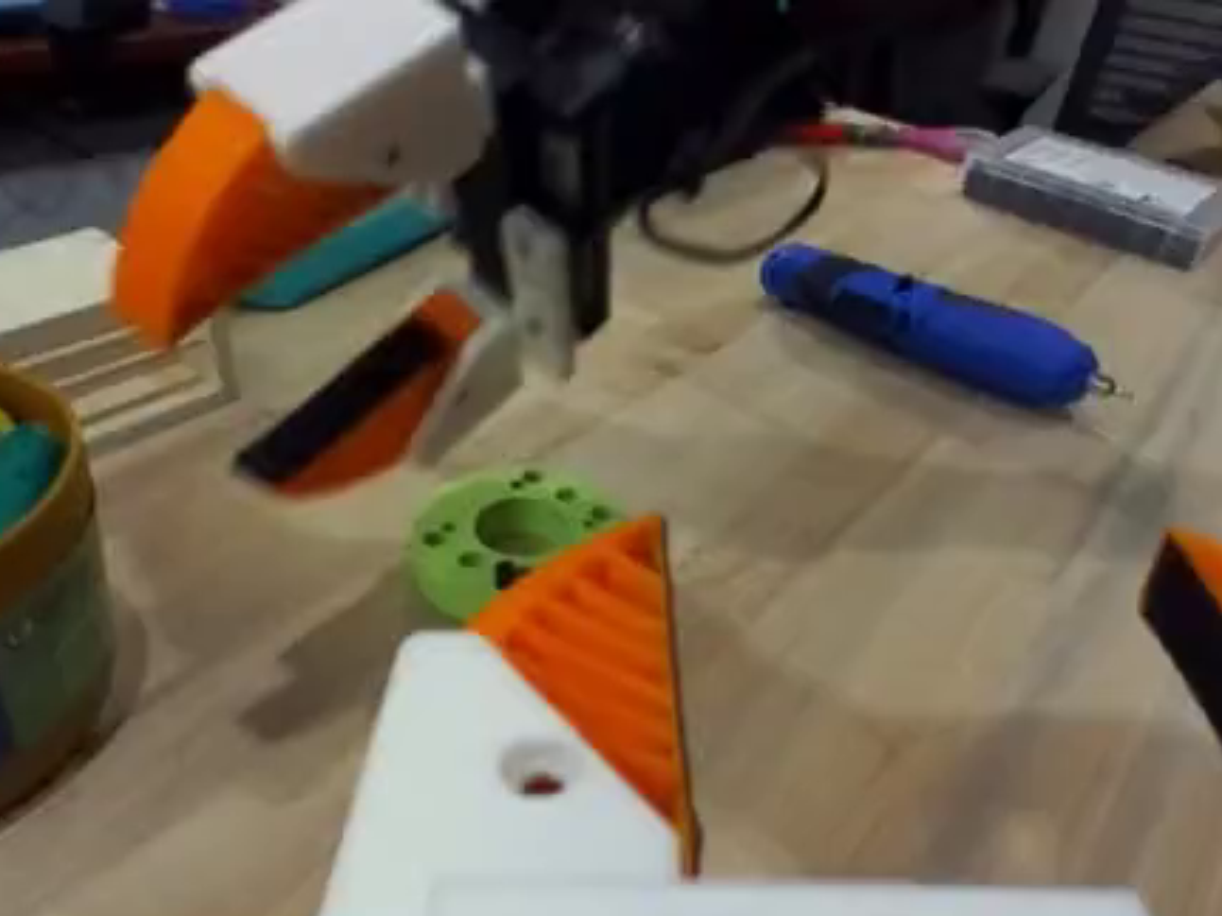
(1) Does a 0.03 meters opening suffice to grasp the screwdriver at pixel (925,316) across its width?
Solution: No.
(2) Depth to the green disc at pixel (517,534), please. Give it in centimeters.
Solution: 43.7 centimeters.
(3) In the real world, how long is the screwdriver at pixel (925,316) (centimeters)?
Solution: 22.5 centimeters.
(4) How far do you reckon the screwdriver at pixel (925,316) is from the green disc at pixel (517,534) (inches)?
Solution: 11.0 inches.
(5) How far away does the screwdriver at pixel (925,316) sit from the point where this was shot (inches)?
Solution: 22.8 inches.
